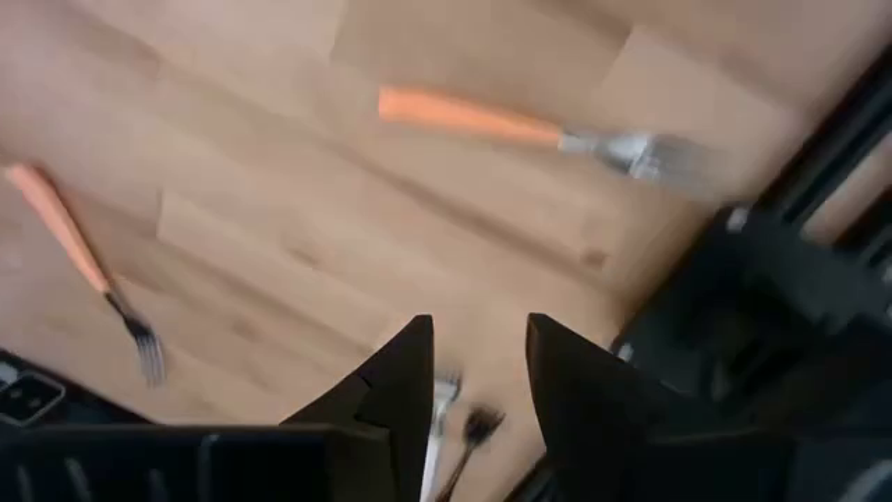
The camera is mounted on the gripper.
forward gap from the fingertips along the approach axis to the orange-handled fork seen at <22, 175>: 242 millimeters
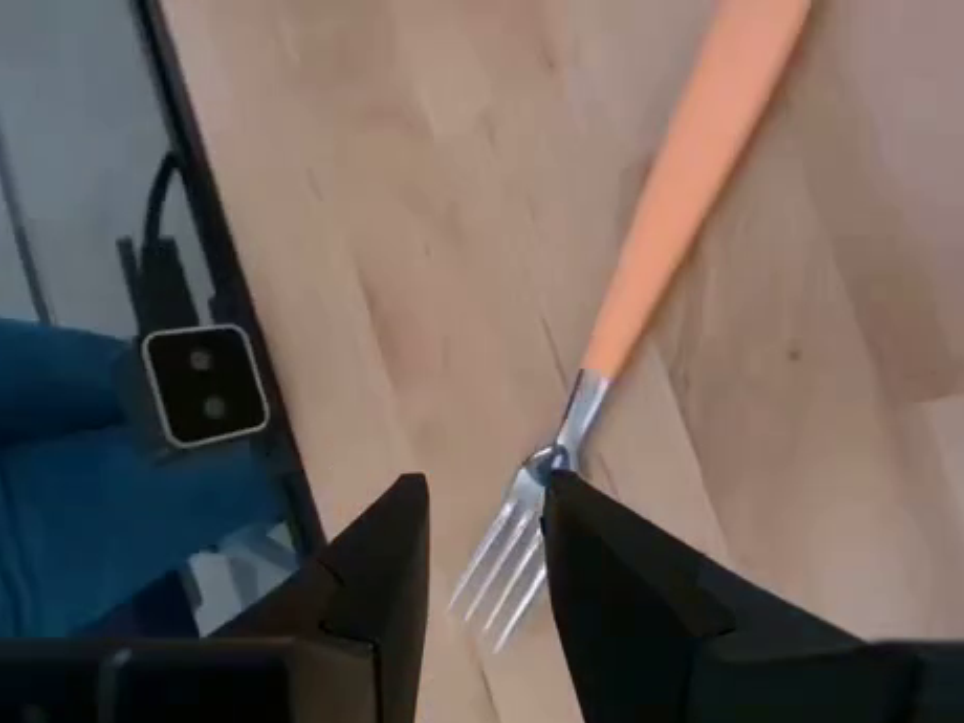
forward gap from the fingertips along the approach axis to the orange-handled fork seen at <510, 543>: 87 millimeters
